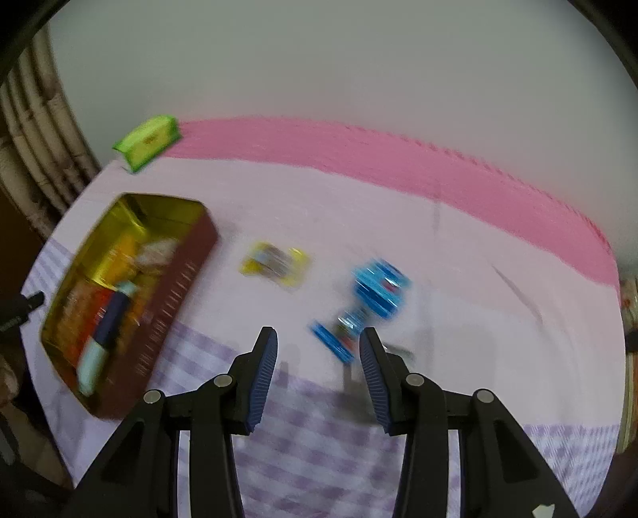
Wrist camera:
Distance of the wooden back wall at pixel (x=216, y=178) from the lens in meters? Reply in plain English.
I'd need a view that shows the wooden back wall, and this one doesn't.
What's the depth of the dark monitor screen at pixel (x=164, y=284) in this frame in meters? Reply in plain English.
I can't tell, because I don't see any dark monitor screen.
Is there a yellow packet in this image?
yes
